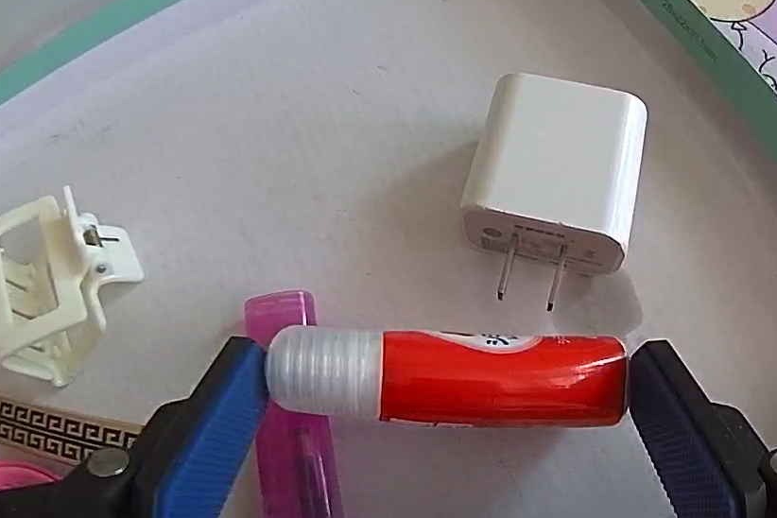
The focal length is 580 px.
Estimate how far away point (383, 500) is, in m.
0.127
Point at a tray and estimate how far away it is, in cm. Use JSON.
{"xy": [277, 112], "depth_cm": 18.9}
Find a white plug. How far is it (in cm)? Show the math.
Position in the image: (550, 189)
Opposite edges: (468, 178), (633, 210)
Size in the image = √((633 - 468)² + (210 - 178)²) = 168 px
Real size ≈ 4.0 cm
Distance = focal length · real size / size in the image = 580 · 4.0 / 168 = 13.8 cm
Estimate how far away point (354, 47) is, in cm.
20.0
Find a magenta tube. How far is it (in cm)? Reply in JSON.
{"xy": [298, 471], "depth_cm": 12.4}
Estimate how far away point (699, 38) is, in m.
0.160
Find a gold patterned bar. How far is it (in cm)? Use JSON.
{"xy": [61, 437], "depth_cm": 12.1}
